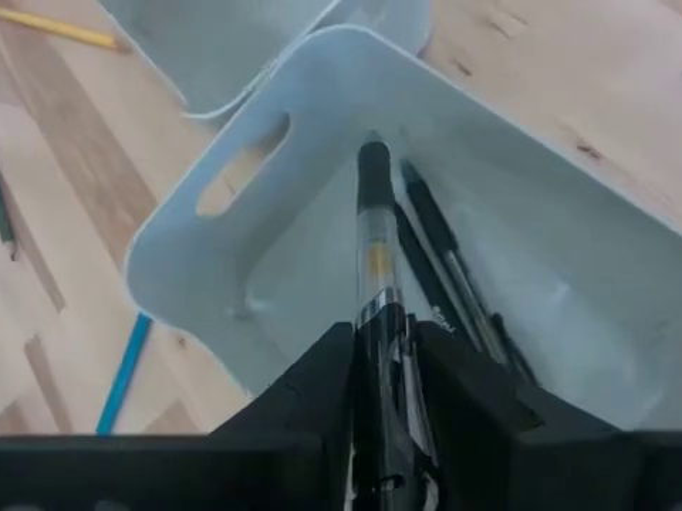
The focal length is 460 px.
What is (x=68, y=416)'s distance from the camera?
28.0cm

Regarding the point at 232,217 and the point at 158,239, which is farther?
the point at 232,217

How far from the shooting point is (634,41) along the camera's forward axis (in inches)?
8.62

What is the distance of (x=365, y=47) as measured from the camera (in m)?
0.185

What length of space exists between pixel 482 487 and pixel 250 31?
0.294m

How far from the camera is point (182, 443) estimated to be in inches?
1.40

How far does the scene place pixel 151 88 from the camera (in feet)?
1.022

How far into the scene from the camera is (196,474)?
36 mm

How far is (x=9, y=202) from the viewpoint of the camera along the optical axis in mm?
335

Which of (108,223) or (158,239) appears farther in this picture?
(108,223)

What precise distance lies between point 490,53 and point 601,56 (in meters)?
0.052

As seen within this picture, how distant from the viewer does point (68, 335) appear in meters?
0.292

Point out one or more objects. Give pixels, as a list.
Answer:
- clear-barrelled black pen (372, 226)

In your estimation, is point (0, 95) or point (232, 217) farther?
point (0, 95)

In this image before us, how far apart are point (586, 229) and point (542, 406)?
0.138 m

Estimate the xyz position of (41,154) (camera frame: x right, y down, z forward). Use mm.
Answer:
(-219, -74, 334)

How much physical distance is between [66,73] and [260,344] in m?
0.269

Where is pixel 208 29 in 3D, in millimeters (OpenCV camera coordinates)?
(-87, -149, 302)
